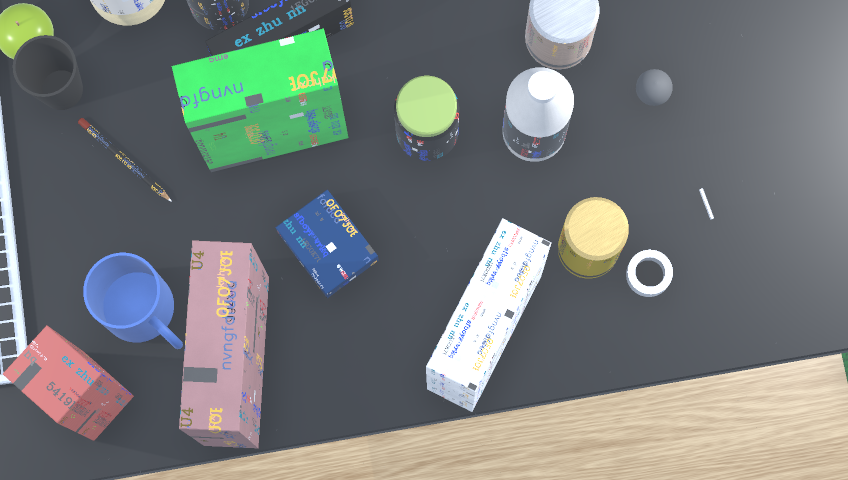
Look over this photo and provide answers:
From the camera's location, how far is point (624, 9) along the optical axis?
7.199ft

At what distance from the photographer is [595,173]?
2161mm

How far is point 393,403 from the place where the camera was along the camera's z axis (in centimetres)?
211.7

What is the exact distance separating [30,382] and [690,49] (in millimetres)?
805

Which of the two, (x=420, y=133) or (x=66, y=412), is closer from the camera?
(x=66, y=412)

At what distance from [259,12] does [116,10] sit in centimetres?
16.0

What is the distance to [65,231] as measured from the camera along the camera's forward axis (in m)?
2.15

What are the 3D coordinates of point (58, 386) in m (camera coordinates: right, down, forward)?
(-0.353, 0.141, 1.914)

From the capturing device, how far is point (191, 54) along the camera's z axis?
2189mm

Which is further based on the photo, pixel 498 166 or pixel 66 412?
pixel 498 166

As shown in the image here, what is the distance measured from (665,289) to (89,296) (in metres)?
0.61

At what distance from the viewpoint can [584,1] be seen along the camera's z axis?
2.08 meters

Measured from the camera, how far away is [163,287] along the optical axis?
2063 mm

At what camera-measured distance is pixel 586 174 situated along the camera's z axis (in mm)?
2161

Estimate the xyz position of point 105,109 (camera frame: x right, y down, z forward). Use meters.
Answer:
(-0.350, -0.143, 2.178)

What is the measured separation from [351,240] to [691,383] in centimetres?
85.7
